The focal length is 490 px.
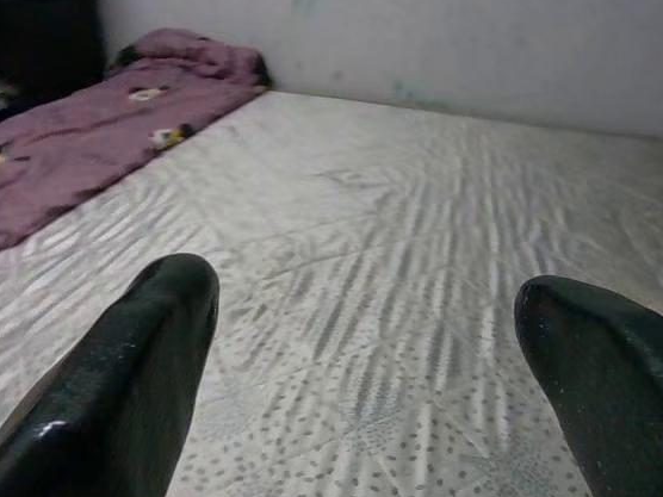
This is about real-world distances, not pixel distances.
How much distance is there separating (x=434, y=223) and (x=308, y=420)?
0.47 m

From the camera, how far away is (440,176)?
1028mm

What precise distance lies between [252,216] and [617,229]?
66.6 cm

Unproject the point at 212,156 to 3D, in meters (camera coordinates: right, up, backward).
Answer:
(-0.260, 0.201, -1.072)

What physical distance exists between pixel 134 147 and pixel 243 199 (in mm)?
317

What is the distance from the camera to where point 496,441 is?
49.1 centimetres

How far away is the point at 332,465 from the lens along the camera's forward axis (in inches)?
18.22

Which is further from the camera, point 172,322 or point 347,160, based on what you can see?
point 347,160

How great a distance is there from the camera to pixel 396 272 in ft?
2.41

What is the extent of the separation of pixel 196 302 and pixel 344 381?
1.588 feet

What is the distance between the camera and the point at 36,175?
3.056ft

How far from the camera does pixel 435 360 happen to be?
58.4cm

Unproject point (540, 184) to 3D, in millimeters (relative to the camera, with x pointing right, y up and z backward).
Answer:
(446, 137, -1023)

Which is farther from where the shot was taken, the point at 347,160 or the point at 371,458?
the point at 347,160

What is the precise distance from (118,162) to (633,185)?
3.580ft

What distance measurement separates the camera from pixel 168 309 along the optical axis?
7.7 centimetres

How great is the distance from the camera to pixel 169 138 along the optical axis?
43.64 inches

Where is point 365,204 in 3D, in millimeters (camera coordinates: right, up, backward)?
(64, 83, -910)

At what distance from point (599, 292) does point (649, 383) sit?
2.2cm

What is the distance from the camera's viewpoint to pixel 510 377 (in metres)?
0.56

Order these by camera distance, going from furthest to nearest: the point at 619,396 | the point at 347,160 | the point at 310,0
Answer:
the point at 310,0 → the point at 347,160 → the point at 619,396

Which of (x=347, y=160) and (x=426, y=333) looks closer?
(x=426, y=333)

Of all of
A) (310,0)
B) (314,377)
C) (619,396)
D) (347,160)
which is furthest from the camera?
(310,0)
